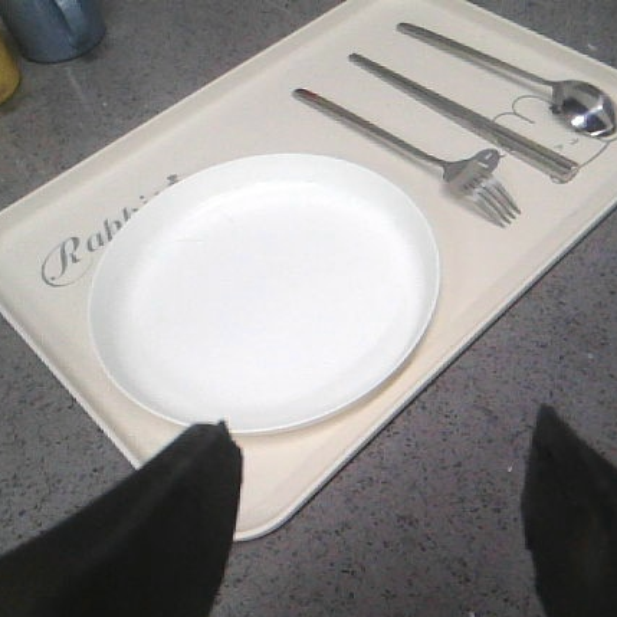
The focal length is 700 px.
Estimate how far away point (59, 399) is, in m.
0.360
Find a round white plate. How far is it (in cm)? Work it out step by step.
Location: (268, 291)
Edges: (91, 293), (436, 293)
Apparent size = 436 - 91 = 345 px
Actual size ≈ 18.1 cm
Distance from the camera = focal length · actual size / apparent size = 700 · 18.1 / 345 = 36.7 cm
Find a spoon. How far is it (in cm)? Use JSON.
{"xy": [587, 108], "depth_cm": 44.6}
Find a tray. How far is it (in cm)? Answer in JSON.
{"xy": [30, 258], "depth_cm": 41.5}
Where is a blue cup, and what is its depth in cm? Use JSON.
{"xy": [51, 29], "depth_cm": 50.8}
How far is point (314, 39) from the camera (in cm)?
52.1
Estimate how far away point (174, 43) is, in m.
0.537
